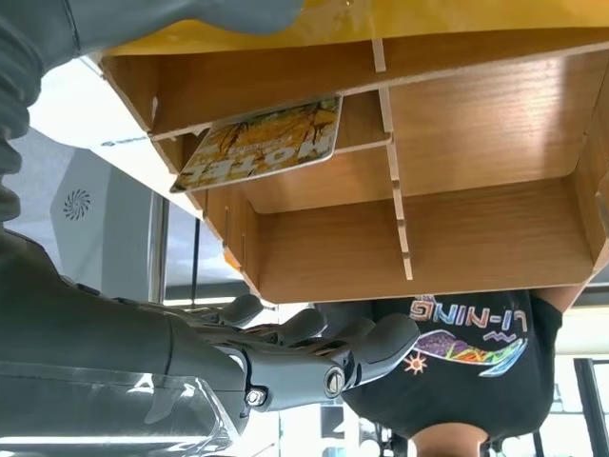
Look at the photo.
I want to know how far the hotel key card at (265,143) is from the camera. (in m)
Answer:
0.135 metres
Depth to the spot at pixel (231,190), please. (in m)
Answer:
0.233 metres
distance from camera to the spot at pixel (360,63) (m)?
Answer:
0.146 metres
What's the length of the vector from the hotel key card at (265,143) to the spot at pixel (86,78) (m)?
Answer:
0.148 metres
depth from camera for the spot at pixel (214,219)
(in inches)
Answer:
8.4 inches
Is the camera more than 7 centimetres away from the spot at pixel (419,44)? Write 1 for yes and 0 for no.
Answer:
1
